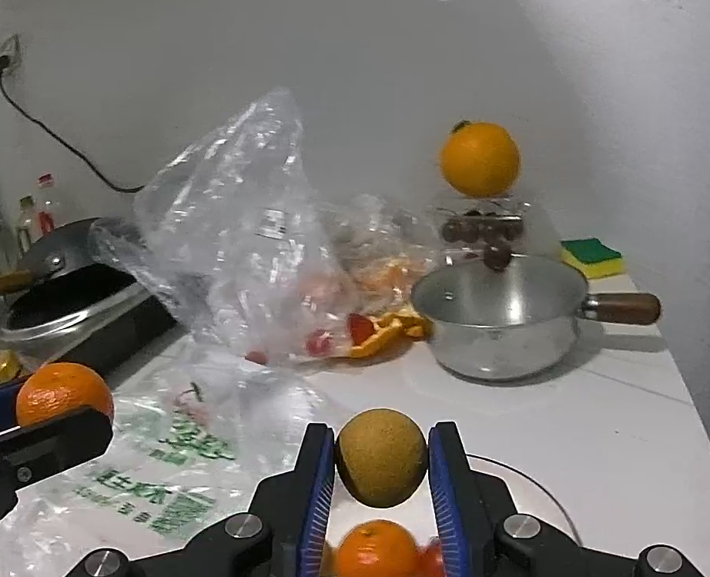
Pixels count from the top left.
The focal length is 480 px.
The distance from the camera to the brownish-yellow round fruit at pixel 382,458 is 11.2 cm.
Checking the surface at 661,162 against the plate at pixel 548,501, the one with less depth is the plate at pixel 548,501.
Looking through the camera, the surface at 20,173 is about 94.6 cm away.
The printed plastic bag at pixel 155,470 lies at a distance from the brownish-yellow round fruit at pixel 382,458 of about 33.0 cm.
